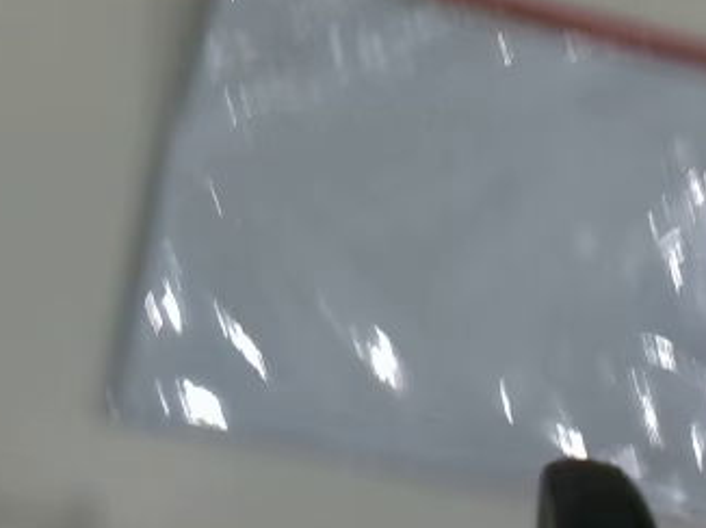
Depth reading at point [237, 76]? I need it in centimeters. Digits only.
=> 57
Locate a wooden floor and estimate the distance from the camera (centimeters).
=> can't see any wooden floor
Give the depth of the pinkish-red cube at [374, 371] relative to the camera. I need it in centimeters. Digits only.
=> pinkish-red cube not found
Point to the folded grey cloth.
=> not in this picture
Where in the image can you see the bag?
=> [468, 239]
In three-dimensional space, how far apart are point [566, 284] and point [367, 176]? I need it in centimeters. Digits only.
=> 11
